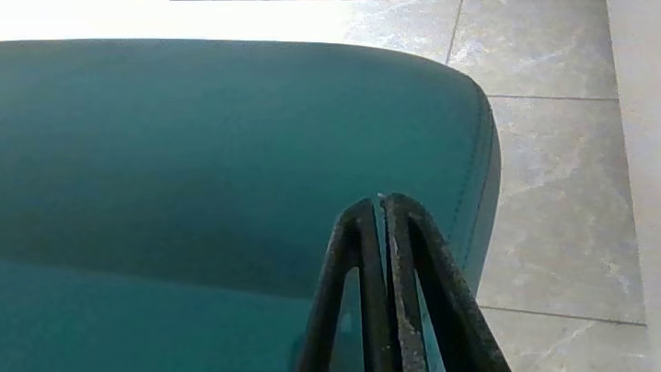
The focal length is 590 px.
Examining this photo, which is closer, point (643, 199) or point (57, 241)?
point (57, 241)

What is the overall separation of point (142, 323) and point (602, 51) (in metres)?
1.459

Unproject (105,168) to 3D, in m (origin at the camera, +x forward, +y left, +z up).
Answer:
(0.244, 0.091, 0.007)

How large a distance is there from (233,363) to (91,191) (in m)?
0.104

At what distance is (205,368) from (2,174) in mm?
143

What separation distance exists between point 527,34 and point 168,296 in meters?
1.498

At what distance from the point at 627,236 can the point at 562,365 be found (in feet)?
0.951

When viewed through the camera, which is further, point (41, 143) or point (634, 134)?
point (634, 134)

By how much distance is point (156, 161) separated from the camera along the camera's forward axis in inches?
9.47

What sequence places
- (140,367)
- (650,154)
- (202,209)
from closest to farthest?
(140,367)
(202,209)
(650,154)

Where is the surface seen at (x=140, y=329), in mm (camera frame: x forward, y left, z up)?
(184, 60, -45)

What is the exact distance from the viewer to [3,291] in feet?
0.671

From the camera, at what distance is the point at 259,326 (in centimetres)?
17.8

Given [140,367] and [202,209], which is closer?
[140,367]

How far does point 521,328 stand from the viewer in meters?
0.867

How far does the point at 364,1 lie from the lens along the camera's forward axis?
5.871ft

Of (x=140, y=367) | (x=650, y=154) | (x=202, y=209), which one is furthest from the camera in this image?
(x=650, y=154)

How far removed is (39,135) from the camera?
270 mm

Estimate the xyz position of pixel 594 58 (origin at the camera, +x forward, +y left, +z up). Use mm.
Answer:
(1400, -614, 294)

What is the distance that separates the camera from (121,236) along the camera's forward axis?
21.4 cm

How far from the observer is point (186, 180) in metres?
0.229

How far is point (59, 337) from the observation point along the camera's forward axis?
0.612 feet

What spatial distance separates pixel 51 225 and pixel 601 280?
2.885 ft
